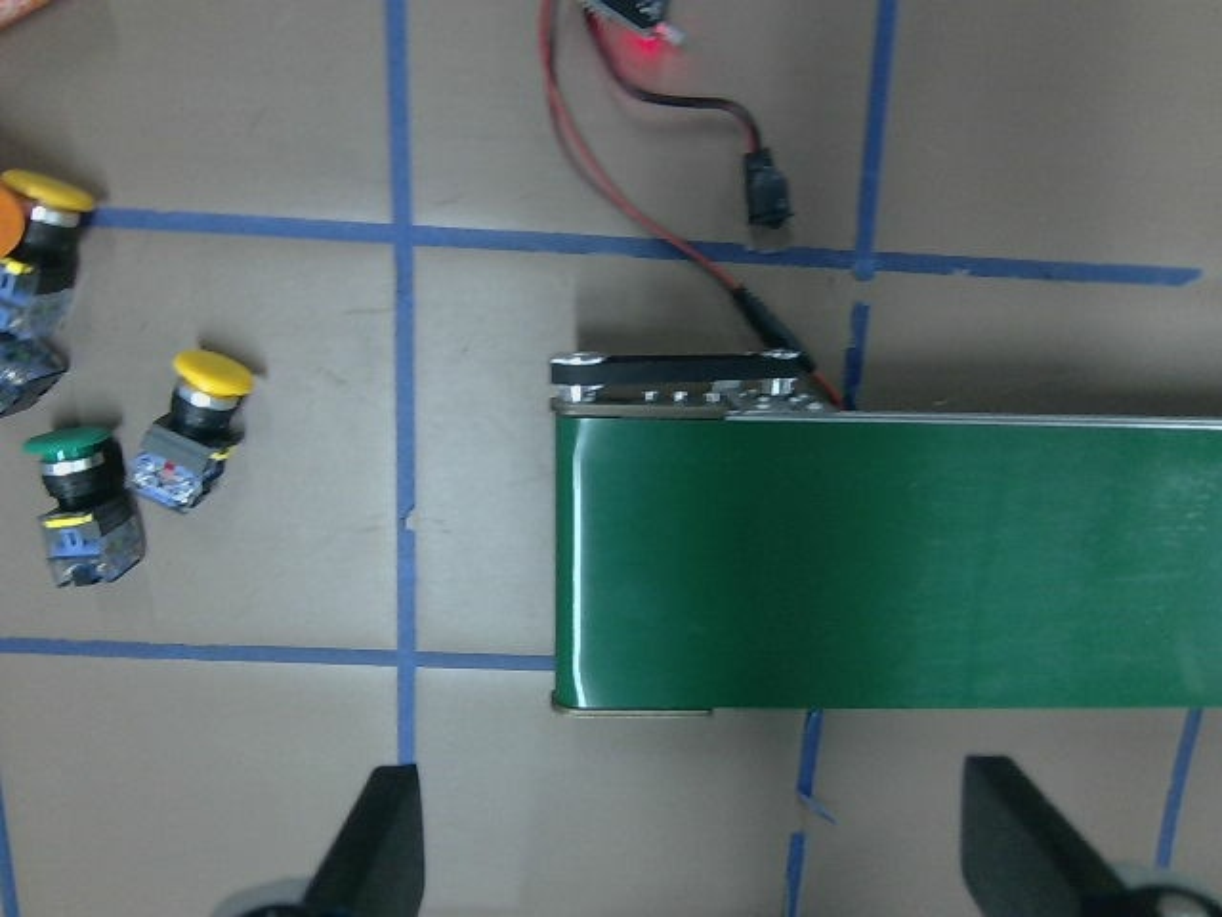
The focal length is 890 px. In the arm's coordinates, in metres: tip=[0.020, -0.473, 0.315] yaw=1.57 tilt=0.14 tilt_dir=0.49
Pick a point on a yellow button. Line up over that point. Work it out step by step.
Yellow button: at (205, 371)
Where the gripper would land: (610, 459)
Offset right in the image ~ -0.198 m
Offset up in the image ~ 0.041 m
Image right, in the arm's axes = (cos(yaw), sin(yaw)) = (cos(1.57), sin(1.57)) = (0.001, 1.000)
Image up, in the arm's axes = (-sin(yaw), cos(yaw)) = (-1.000, 0.001)
Move = offset right * image right + offset up * image up = -0.198 * (0.001, 1.000) + 0.041 * (-1.000, 0.001) = (-0.041, -0.198) m
New position = tip + move = (0.020, -0.473) + (-0.041, -0.198) = (-0.021, -0.671) m
Distance to move = sqrt((-0.041)**2 + (-0.198)**2) = 0.202 m
Lined up before the move (within 0.02 m)? 0.202 >= 0.02, so no
